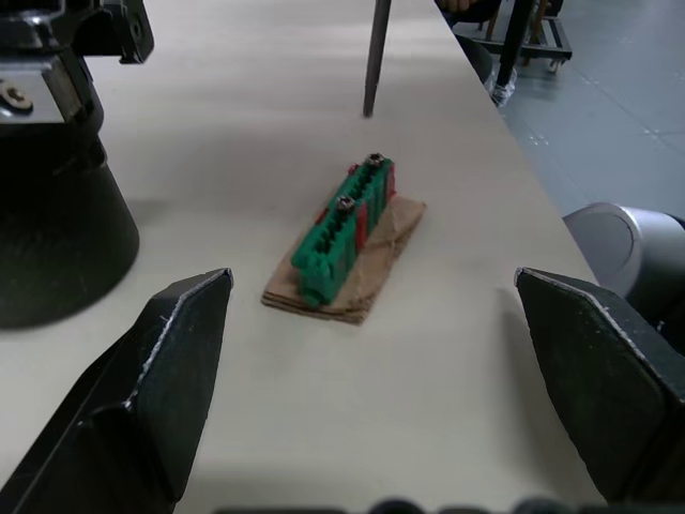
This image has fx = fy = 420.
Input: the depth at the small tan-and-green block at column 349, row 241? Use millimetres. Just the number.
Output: 103
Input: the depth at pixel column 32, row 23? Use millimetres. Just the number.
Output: 65
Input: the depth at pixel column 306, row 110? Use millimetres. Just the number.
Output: 175
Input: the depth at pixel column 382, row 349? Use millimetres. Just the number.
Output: 99
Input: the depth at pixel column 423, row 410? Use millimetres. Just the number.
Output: 89
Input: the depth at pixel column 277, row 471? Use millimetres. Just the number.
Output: 80
